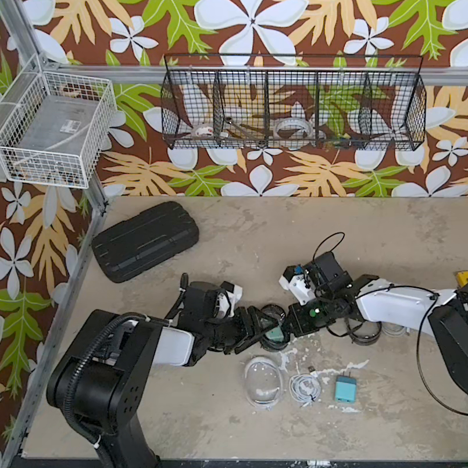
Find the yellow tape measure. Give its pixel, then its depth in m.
(465, 277), 1.049 m
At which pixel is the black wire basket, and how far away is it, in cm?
(219, 102), 98.5 cm
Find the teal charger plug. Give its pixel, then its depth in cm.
(346, 388), 87.3 cm
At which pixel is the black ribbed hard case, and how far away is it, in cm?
(164, 229), 108.0 cm
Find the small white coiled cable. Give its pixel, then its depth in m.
(306, 388), 0.891 m
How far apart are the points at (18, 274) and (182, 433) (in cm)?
47.6
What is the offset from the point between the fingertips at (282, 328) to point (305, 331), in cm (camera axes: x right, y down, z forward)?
4.6, -1.3, -9.7
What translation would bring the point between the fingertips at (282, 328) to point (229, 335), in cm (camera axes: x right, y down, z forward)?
-10.7, -0.7, -10.9
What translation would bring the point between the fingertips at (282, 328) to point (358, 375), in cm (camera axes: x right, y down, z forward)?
16.4, 9.2, -4.7
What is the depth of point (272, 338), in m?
0.929
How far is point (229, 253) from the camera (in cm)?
111.8
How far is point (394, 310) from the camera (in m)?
0.647
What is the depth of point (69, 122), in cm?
88.3
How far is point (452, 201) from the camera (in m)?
1.249
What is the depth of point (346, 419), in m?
0.857
